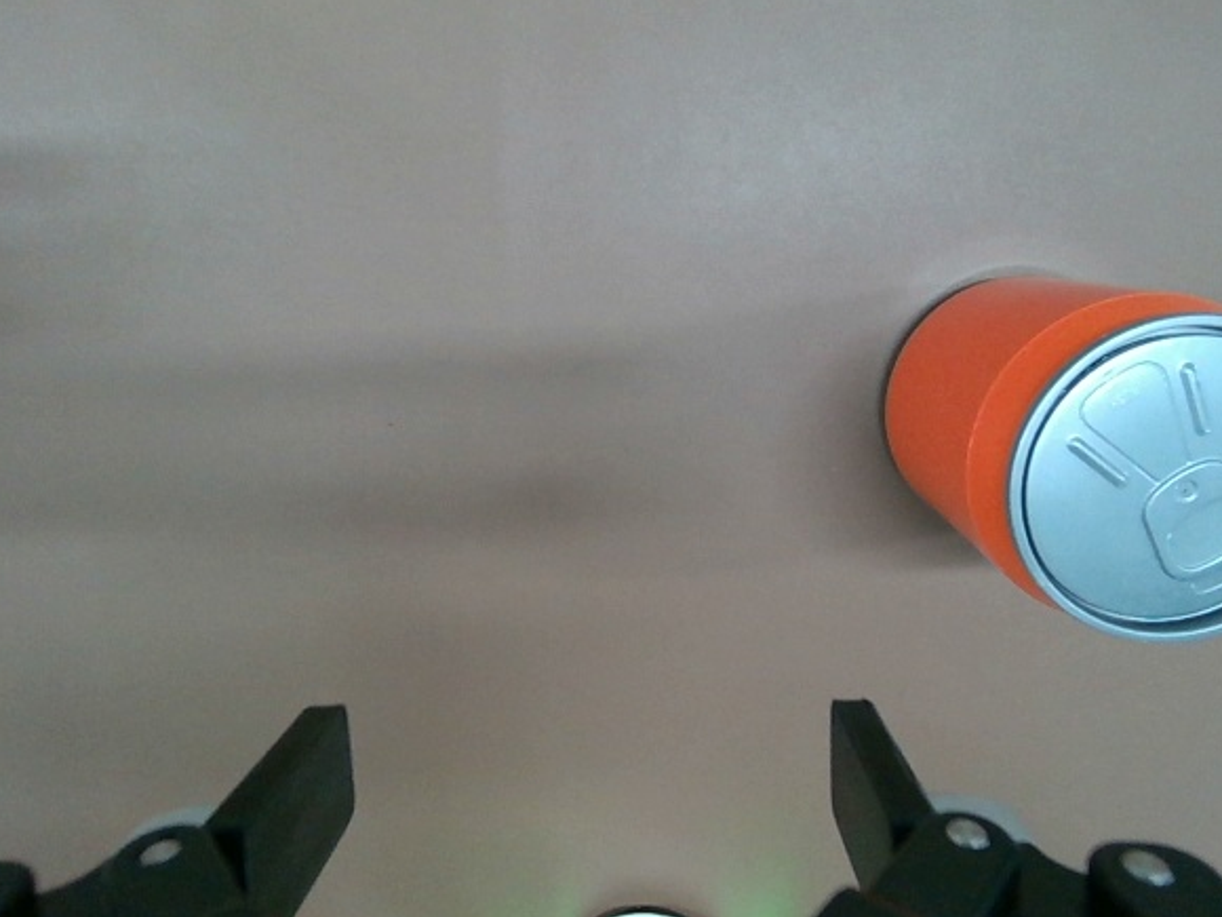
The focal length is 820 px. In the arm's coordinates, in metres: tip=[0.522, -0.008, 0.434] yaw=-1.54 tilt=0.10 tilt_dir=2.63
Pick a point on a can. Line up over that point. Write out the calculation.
Can: at (1111, 435)
Spot straight below the gripper: (656, 377)
Offset right in the picture ≈ 0.224 m
Offset up in the picture ≈ 0.003 m
Picture right, in the arm's axes = (cos(yaw), sin(yaw)) = (cos(-1.54), sin(-1.54)) = (0.031, -1.000)
Picture up, in the arm's axes = (-sin(yaw), cos(yaw)) = (1.000, 0.031)
Move = offset right * picture right + offset up * picture up = 0.224 * (0.031, -1.000) + 0.003 * (1.000, 0.031) = (0.010, -0.224) m
New position = tip + move = (0.522, -0.008) + (0.010, -0.224) = (0.532, -0.232) m
Length of the move = sqrt(0.010^2 + (-0.224)^2) = 0.224 m
Lined up to begin with (within 0.02 m)? 0.224 >= 0.02, so no
